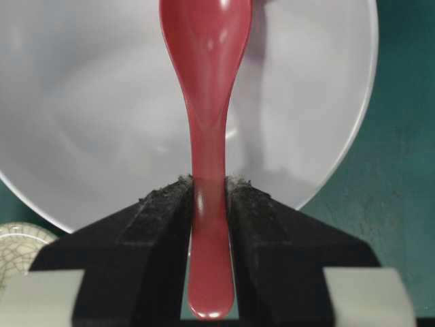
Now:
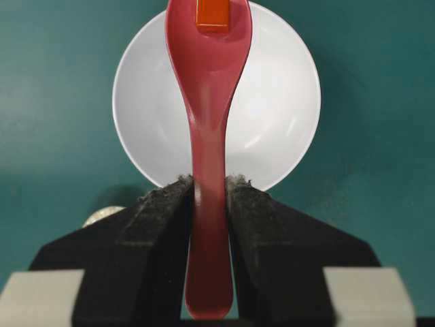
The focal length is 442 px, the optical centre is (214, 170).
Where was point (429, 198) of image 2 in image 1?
out of view
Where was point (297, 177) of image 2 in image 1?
hidden
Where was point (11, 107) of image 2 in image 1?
out of view
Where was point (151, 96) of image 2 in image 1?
[51, 30]
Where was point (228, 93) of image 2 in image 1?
moved
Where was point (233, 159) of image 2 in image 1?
hidden
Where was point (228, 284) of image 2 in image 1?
moved
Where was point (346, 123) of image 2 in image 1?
[417, 59]
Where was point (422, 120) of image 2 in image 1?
out of view
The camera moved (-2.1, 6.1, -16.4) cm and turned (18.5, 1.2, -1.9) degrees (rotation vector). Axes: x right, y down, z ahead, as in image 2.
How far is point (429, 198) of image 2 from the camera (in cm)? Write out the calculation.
In image 1: out of view, so can't triangulate
Depth ~ 37.6 cm
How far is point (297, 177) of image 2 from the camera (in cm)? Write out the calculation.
In image 1: hidden, so can't triangulate
Depth ~ 38.3 cm
